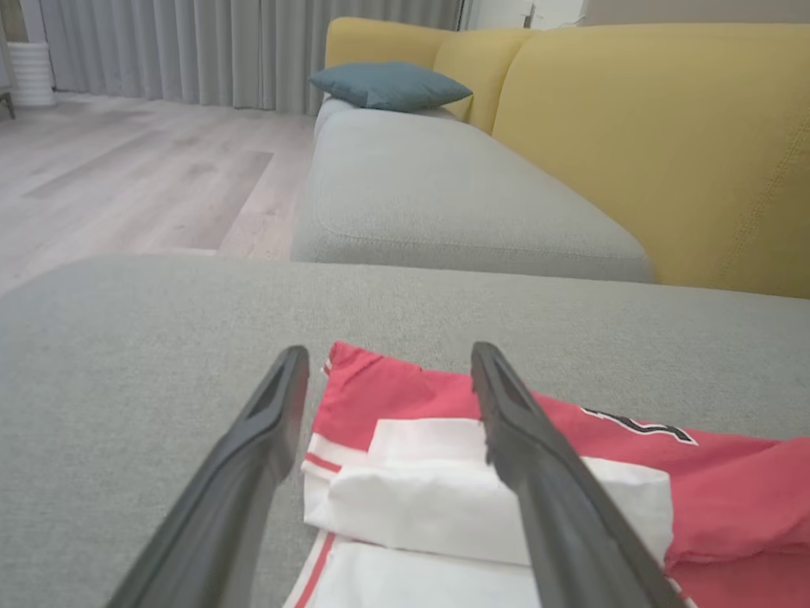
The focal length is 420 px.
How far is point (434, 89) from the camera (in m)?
1.577
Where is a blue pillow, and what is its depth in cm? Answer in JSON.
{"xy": [388, 84], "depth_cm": 151.7}
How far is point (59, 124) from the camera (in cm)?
225.5
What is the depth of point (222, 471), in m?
0.069
